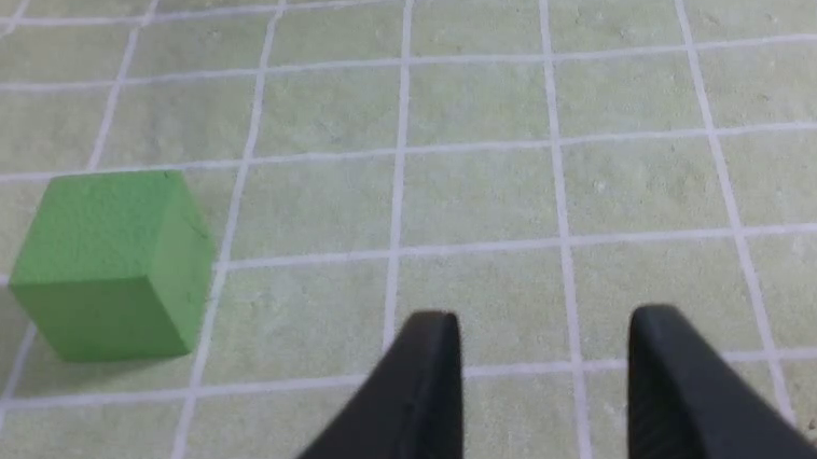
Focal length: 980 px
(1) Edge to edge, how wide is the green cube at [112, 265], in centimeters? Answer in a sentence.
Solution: The breadth of the green cube at [112, 265] is about 5.3 cm.
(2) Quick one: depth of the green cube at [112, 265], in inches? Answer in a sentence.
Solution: In camera coordinates, the green cube at [112, 265] has a depth of 9.4 in.
